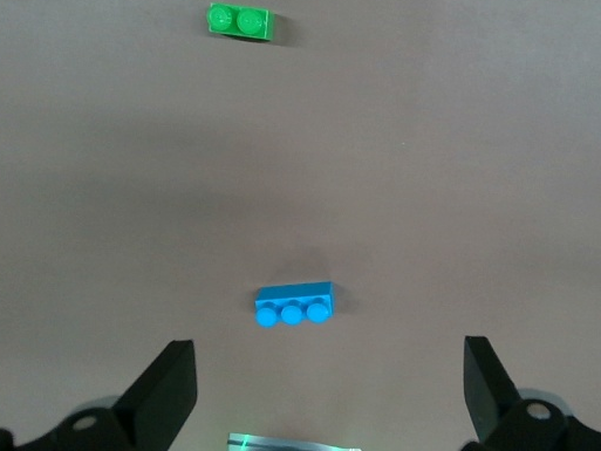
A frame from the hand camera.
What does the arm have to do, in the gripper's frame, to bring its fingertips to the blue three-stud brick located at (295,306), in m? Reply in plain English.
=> In gripper coordinates, the offset from the fingertips to the blue three-stud brick located at (295,306) is 0.072 meters left, 0.138 meters down and 0.395 meters forward.
